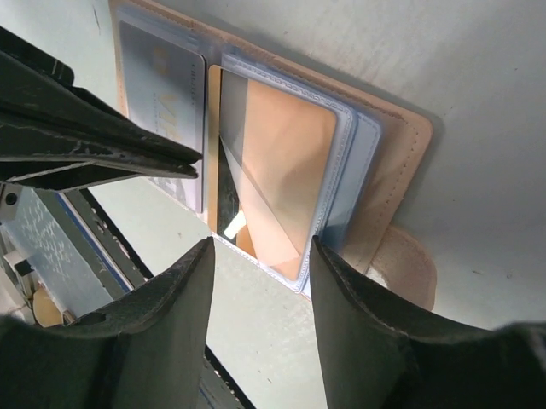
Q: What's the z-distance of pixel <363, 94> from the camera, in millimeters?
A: 116 millimeters
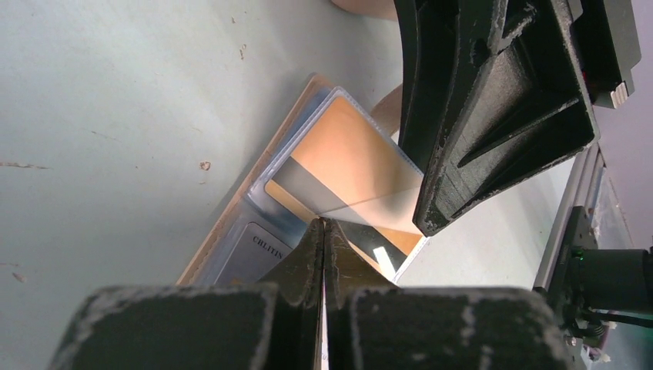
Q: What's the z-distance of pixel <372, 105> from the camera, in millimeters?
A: 205 millimeters
